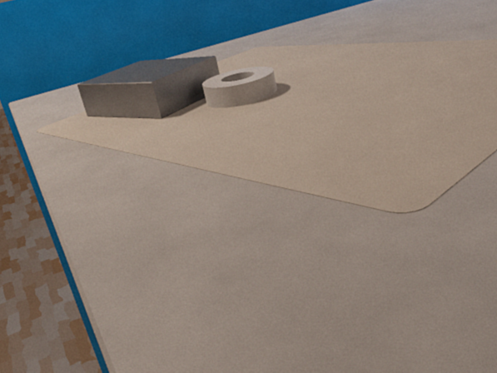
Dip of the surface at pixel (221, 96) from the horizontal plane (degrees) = 90 deg
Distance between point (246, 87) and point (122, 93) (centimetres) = 12.4 cm
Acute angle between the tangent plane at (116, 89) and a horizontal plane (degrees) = 90 deg
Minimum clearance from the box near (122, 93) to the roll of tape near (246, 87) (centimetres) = 0.9 cm
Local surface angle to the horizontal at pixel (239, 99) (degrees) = 90 deg
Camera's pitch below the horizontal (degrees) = 23 deg
